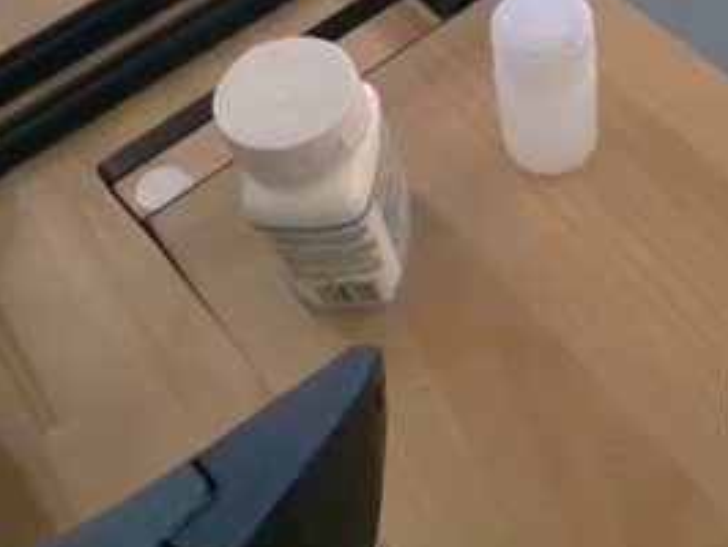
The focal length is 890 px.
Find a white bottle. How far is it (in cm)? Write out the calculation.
Pixel: (294, 102)
Opposite edges: (241, 202), (392, 151)
Size in the image = √((392 - 241)² + (202 - 151)²) = 159 px
Actual size ≈ 4.5 cm
Distance from the camera = focal length × actual size / size in the image = 890 × 4.5 / 159 = 25.2 cm
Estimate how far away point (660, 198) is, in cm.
30.3
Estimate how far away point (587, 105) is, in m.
0.293
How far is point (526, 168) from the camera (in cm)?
31.4
